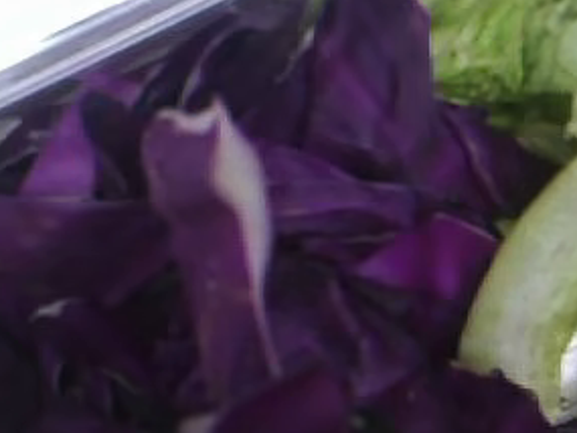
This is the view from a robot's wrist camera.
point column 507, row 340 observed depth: 17.2 cm.
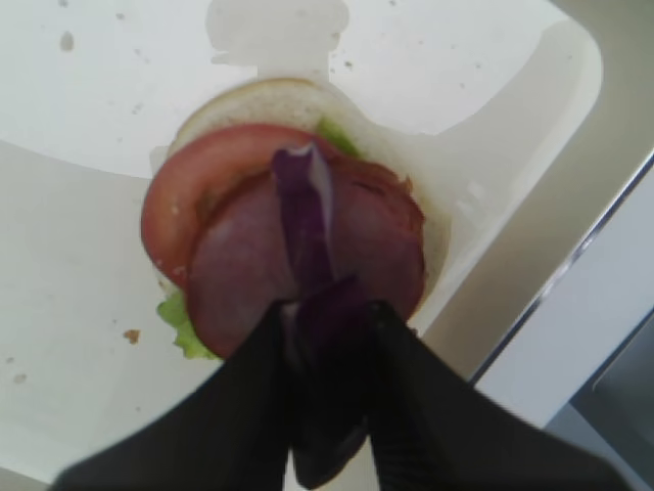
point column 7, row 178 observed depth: 14.9 cm.
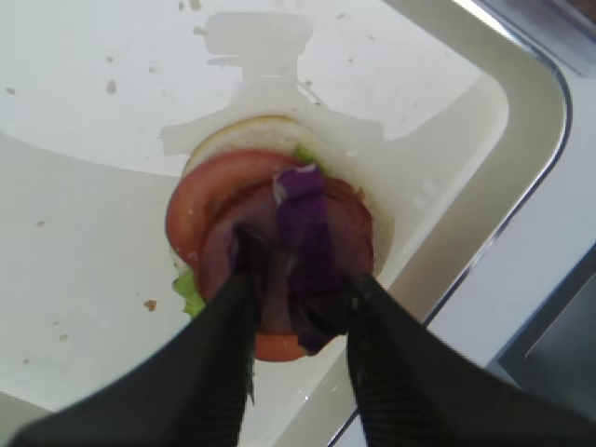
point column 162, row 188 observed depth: 18.5 cm.
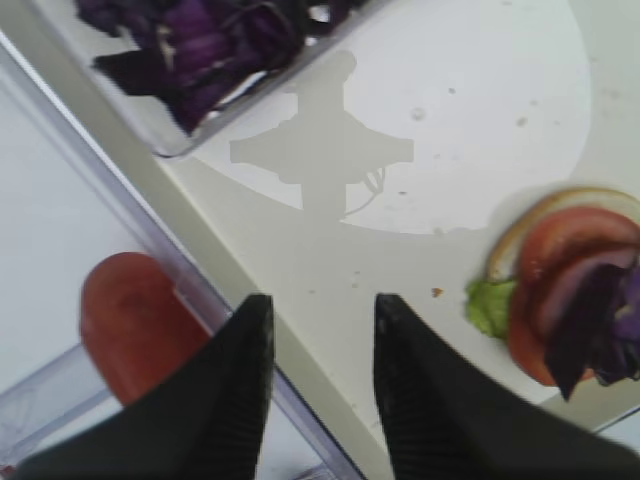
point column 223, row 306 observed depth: 23.7 cm.
